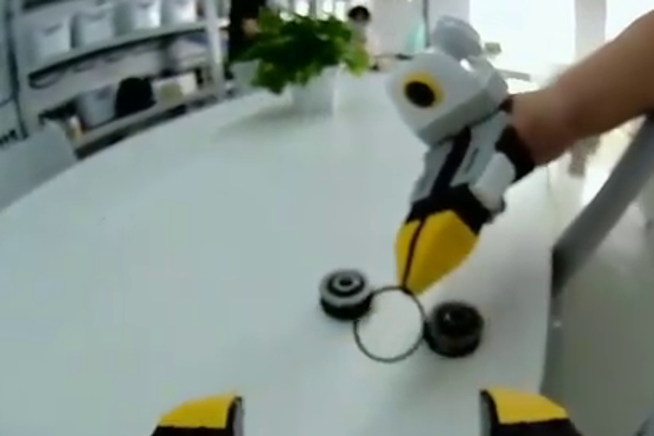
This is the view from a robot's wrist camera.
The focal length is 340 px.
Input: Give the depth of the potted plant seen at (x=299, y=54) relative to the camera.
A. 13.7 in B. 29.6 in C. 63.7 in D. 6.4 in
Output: B
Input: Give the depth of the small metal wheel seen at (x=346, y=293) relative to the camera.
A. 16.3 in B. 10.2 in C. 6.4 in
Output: B
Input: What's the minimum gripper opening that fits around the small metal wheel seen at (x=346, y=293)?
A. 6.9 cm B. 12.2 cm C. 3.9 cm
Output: C
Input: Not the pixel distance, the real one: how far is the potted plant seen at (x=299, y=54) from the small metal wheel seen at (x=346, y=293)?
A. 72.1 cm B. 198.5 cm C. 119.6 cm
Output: A
